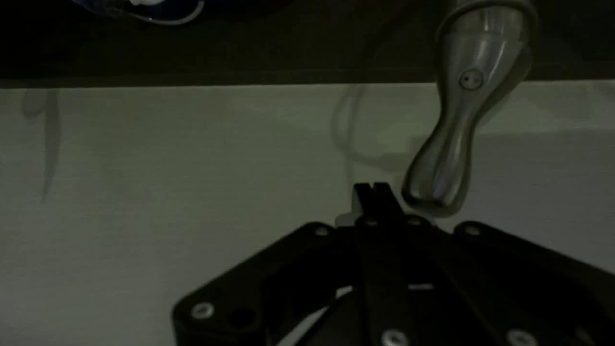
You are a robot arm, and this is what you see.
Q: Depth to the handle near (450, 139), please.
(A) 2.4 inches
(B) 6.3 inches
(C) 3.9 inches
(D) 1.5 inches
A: (B)
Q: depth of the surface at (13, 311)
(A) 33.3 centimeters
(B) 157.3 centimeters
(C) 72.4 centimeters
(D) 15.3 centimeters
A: (A)
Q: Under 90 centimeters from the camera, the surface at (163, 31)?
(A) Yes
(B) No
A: (A)
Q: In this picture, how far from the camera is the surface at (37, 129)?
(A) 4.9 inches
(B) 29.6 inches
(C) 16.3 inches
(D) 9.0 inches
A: (C)
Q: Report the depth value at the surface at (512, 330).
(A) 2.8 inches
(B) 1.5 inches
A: (A)
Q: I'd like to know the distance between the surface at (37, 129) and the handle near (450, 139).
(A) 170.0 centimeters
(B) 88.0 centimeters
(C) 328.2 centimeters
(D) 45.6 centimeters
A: (D)
